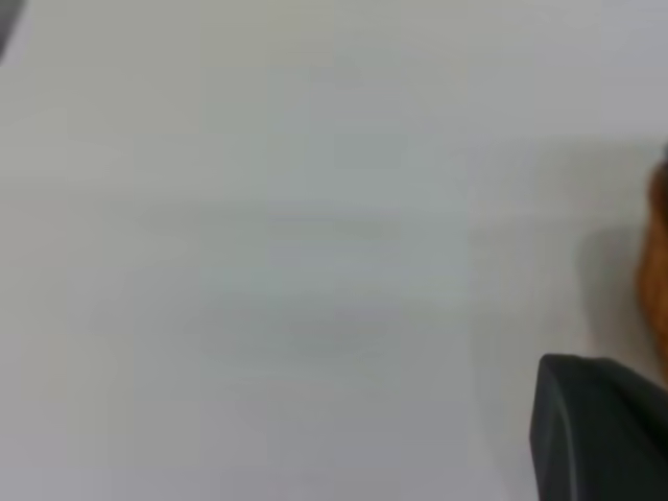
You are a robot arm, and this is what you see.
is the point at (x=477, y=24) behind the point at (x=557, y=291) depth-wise yes
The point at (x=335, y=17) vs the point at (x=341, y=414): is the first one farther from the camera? yes
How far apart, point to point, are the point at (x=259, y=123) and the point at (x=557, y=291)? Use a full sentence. The straight-line distance between the point at (x=259, y=123) and the point at (x=557, y=291) is 260 mm.
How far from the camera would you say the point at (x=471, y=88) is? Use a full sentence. The camera is separated from the point at (x=471, y=88) by 491 mm.
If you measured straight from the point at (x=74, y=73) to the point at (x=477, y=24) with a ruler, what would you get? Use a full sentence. The point at (x=477, y=24) lies at a distance from the point at (x=74, y=73) of about 331 mm.
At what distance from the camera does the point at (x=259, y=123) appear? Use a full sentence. The distance from the camera to the point at (x=259, y=123) is 510 mm.
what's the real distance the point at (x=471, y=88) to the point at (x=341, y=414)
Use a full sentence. The point at (x=471, y=88) and the point at (x=341, y=414) are 265 mm apart.
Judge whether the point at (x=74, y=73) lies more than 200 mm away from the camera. yes
